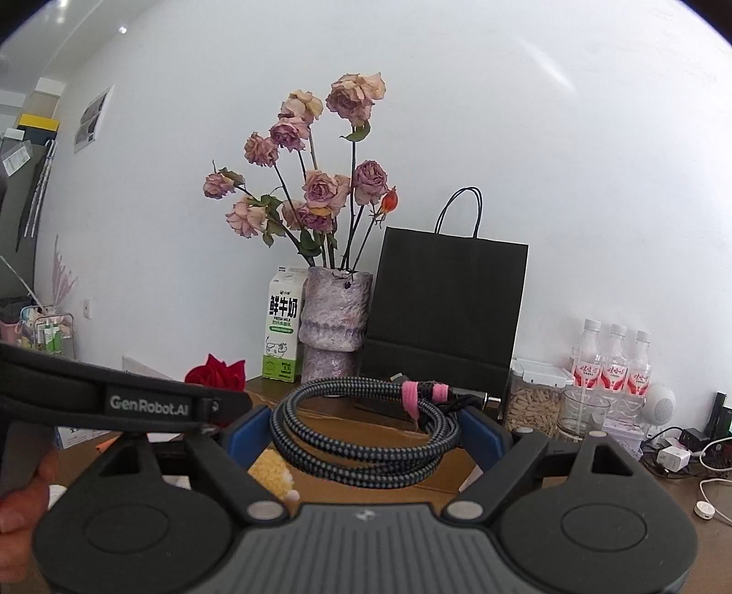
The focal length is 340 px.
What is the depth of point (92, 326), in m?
1.150
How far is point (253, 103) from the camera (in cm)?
76.0
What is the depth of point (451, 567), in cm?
4.1
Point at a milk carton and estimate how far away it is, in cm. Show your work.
Position in the image: (280, 362)
Edges: (280, 380), (289, 268)
Size in the image = √((289 − 280)² + (380 − 268)²) = 112 px
Actual size ≈ 23.1 cm
Distance from the camera = focal length × actual size / size in the image = 340 × 23.1 / 112 = 70.1 cm
